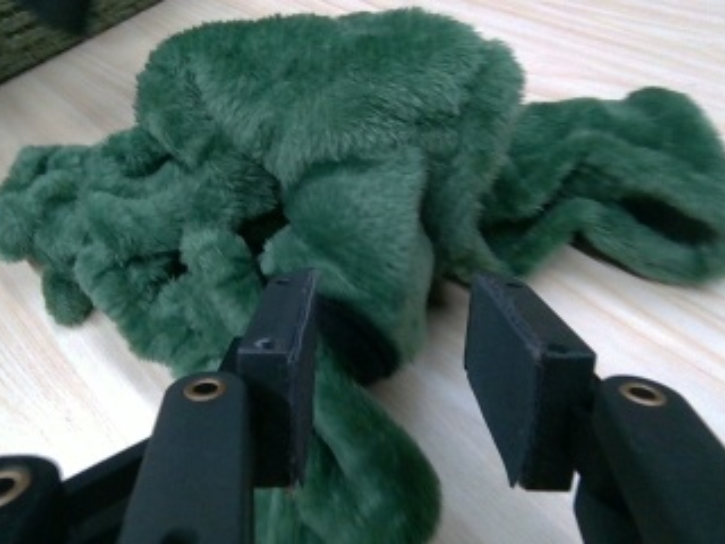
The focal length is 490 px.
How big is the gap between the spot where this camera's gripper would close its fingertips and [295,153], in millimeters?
50

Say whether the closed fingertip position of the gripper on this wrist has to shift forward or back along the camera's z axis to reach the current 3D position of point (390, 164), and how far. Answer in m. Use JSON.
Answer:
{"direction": "forward", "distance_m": 0.020}

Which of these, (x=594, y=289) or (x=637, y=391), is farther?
(x=594, y=289)

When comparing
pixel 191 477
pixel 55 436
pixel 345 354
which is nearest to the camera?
pixel 191 477

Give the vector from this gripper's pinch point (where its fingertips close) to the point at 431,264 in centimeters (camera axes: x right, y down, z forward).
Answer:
(1.6, -0.9, 3.6)

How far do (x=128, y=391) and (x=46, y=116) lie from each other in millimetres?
204

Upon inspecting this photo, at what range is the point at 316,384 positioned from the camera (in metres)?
0.106

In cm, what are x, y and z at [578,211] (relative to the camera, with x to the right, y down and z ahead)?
(7.6, -2.1, 17.6)

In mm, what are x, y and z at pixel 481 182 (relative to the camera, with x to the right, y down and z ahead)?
(34, -26, 145)

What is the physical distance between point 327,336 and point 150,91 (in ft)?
0.298

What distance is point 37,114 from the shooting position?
28.9cm

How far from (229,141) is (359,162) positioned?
0.041 m

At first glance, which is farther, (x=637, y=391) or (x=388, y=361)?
(x=388, y=361)

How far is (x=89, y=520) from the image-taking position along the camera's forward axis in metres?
0.062

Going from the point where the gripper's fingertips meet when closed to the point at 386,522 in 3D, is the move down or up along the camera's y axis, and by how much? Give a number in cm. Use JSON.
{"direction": "down", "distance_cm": 5.4}

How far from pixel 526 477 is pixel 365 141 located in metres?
0.089

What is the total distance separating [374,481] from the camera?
0.119m

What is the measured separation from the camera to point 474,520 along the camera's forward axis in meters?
0.143

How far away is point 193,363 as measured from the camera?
15.3cm

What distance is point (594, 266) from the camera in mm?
187

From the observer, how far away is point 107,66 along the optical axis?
12.24 inches

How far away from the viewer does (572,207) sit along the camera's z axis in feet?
0.581

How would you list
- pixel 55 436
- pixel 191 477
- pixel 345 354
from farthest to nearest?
pixel 55 436 → pixel 345 354 → pixel 191 477

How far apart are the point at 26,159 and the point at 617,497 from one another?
0.743 ft

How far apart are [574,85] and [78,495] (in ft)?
0.866

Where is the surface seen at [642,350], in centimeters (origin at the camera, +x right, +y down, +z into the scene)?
(9.3, 2.6, 16.7)
